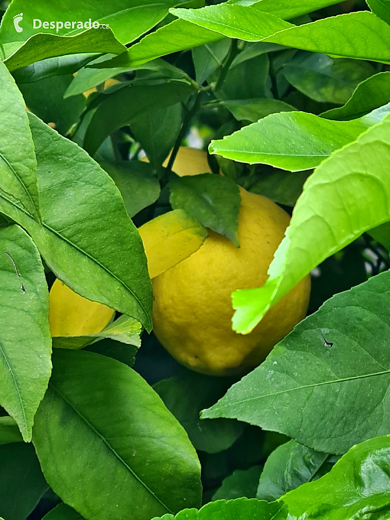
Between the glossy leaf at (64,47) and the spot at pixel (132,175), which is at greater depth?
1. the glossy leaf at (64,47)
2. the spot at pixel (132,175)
2
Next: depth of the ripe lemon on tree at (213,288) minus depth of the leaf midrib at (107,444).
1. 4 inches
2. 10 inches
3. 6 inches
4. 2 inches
4
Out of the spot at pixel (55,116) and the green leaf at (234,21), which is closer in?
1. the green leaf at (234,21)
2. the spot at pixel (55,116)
1
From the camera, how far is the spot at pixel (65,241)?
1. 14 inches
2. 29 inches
1
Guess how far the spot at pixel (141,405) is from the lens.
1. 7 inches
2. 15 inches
2
